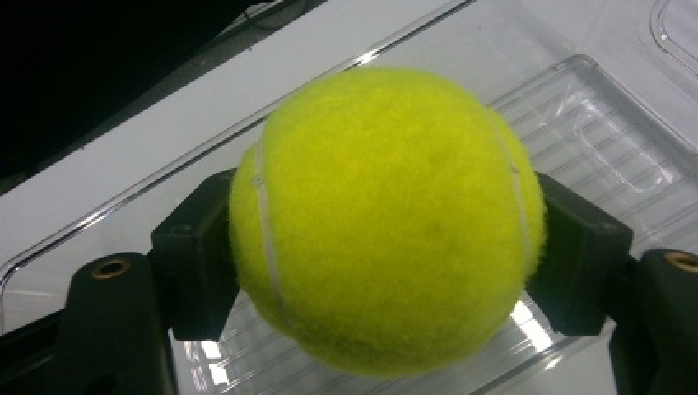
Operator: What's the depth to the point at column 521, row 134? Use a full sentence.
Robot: The camera's distance to the point at column 521, row 134 comes out to 17.6 cm.
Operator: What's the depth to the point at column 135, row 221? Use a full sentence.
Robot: The camera's distance to the point at column 135, row 221 comes out to 20.5 cm.
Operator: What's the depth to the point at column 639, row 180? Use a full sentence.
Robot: The camera's distance to the point at column 639, row 180 comes out to 15.6 cm.
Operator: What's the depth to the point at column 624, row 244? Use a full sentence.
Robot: The camera's distance to the point at column 624, row 244 comes out to 6.9 cm.
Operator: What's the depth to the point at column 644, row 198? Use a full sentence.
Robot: The camera's distance to the point at column 644, row 198 comes out to 15.3 cm.
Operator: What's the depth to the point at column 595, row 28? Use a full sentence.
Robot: The camera's distance to the point at column 595, row 28 comes out to 19.0 cm.
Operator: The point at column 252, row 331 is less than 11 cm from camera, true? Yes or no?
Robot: No
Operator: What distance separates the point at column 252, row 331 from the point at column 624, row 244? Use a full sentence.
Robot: The distance from the point at column 252, row 331 to the point at column 624, row 244 is 14.9 cm.
